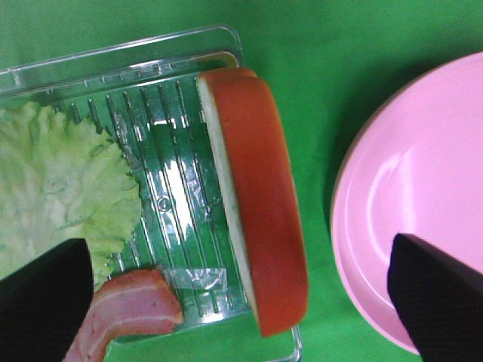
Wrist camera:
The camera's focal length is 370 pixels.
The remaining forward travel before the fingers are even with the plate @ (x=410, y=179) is 12.6 cm.
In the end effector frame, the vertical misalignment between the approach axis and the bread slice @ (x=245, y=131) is 4.3 cm up.
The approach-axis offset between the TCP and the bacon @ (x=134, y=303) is 10.3 cm.
